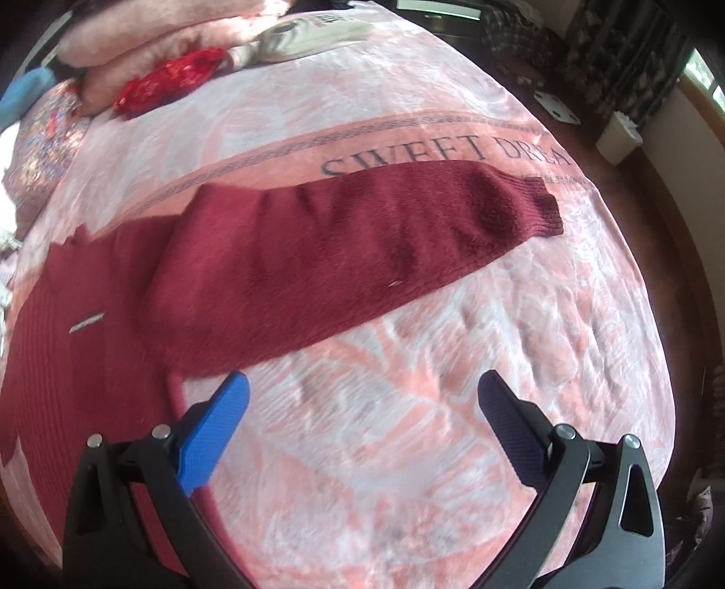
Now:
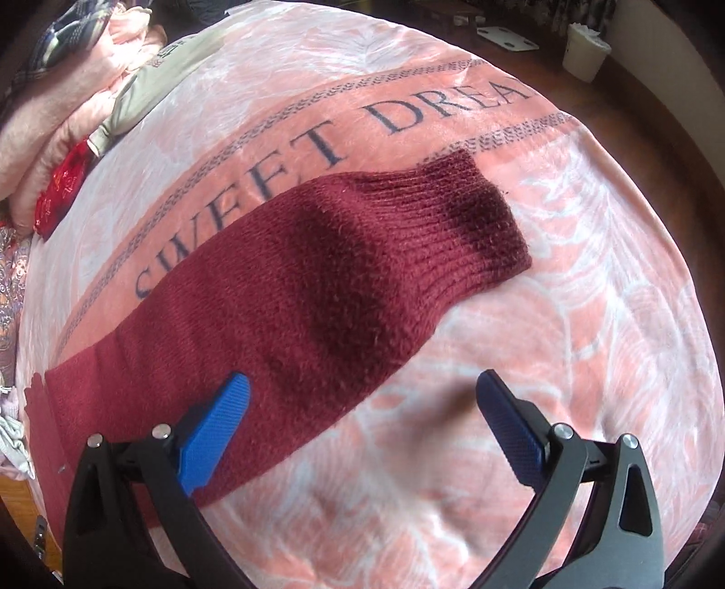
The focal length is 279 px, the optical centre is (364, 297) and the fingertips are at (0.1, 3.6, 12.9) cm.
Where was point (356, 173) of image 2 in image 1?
[498, 167]
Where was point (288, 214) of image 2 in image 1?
[465, 171]
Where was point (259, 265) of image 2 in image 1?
[449, 186]
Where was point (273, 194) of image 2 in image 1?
[450, 158]
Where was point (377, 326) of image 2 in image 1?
[513, 224]
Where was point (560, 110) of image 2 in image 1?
[585, 176]
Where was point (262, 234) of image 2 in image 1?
[450, 173]
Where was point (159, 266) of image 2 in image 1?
[354, 162]
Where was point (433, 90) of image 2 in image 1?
[524, 142]
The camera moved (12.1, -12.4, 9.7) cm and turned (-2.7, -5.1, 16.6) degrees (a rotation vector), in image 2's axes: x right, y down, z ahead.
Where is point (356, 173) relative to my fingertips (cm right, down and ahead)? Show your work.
Match in image 1: (498, 167)
Lens distortion: too large to triangulate
Depth ≈ 13.6 cm
Right of the camera ≈ -0.4 cm
Down from the camera ≈ -6.5 cm
From the fingertips = (right, down, depth) − fingertips = (-0.4, -6.5, 13.6) − (0.1, 3.6, 12.9) = (-0.5, -10.1, 0.7) cm
Is that point where the fingertips would close? no
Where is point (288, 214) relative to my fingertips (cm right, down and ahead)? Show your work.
Match in image 1: (465, 171)
Lens distortion: too large to triangulate
Depth ≈ 13.8 cm
Right of the camera ≈ -3.9 cm
Down from the camera ≈ -4.3 cm
From the fingertips = (right, down, depth) − fingertips = (-3.9, -4.3, 13.8) − (0.1, 3.6, 12.9) = (-4.0, -7.9, 0.9) cm
Is that point where the fingertips would close? no
